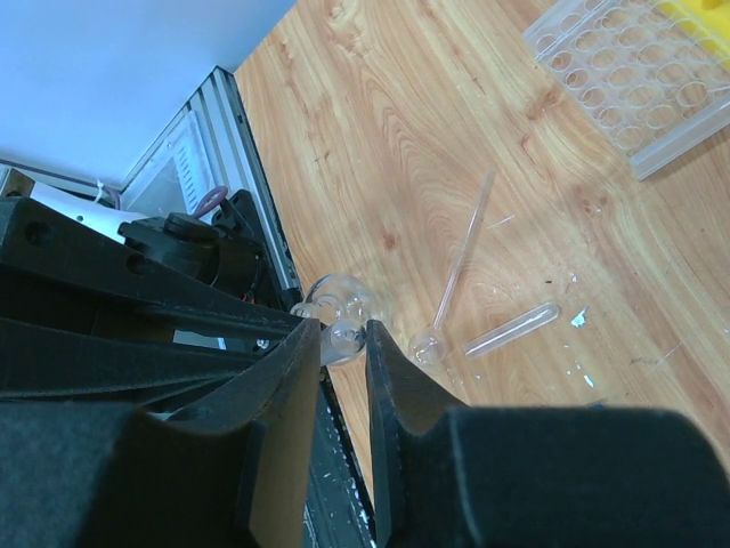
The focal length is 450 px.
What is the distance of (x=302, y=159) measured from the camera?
0.50 m

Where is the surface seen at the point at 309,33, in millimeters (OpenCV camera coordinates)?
(-61, -279, 518)

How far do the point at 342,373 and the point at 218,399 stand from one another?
0.35 meters

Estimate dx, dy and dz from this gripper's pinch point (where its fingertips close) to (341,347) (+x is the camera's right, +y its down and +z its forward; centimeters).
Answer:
(-0.1, 1.1, 2.7)

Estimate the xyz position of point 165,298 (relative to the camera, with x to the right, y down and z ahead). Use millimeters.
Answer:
(-71, 10, 162)

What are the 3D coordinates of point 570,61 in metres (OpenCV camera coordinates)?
(0.159, -0.159, 0.334)

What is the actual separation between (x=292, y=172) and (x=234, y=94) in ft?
0.62

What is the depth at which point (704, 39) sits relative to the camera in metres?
0.28

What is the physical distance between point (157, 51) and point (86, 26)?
3.20 inches

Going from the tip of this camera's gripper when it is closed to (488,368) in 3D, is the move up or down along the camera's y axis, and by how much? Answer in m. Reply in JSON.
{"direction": "down", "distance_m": 0.056}

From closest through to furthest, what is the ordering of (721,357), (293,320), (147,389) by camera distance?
(147,389), (293,320), (721,357)

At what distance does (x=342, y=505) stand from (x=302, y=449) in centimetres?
33.0

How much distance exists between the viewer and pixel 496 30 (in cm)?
37.6

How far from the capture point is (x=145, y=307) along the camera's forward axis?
16.3cm

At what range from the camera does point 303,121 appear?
1.654 feet

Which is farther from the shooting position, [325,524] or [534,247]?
[325,524]

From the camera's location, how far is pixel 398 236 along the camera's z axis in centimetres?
40.8

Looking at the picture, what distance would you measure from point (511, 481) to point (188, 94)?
0.72 m

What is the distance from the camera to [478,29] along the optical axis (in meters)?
0.39

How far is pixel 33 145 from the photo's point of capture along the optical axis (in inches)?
24.35

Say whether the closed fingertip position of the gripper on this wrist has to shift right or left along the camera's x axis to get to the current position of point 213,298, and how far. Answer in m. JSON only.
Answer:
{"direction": "left", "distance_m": 0.051}

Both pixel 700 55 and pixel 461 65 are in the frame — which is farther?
pixel 461 65

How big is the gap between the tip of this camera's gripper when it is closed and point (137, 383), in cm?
7.2

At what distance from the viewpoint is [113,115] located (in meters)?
0.63

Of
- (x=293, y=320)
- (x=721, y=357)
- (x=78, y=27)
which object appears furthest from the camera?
(x=78, y=27)

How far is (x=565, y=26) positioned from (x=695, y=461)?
36.5cm
